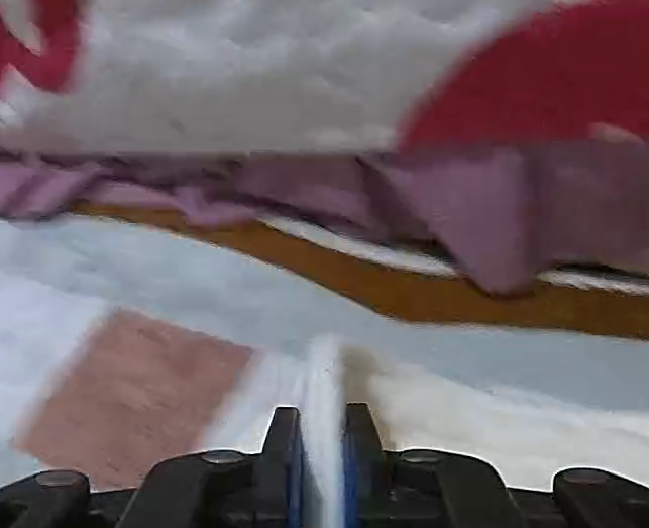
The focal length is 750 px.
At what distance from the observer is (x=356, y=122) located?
0.728ft

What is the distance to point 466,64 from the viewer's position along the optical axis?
0.187 meters

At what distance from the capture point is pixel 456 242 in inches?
9.08

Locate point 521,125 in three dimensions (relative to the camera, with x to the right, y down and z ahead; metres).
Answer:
(0.052, -0.036, 0.192)

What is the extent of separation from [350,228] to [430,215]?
0.122 ft

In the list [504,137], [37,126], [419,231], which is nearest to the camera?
[504,137]

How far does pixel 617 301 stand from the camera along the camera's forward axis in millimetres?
216

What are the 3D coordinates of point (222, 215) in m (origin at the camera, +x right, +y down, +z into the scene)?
(-0.039, -0.018, 0.284)

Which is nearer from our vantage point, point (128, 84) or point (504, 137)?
point (504, 137)

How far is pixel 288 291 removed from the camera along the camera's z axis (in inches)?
10.07

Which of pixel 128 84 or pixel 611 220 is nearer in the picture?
pixel 611 220

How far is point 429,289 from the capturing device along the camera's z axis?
0.788 feet

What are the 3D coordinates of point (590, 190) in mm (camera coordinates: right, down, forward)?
(72, -20, 195)

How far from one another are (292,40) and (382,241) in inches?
3.11

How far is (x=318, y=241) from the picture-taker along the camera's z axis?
0.265 metres

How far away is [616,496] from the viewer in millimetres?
87

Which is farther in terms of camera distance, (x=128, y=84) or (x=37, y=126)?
(x=37, y=126)

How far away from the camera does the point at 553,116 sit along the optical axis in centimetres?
18.5

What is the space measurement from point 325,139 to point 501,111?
0.062 meters

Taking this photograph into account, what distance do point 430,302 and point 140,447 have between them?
0.102 meters

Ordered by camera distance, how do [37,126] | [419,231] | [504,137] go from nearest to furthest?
1. [504,137]
2. [419,231]
3. [37,126]

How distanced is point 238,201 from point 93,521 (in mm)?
205

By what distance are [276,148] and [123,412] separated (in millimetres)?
101
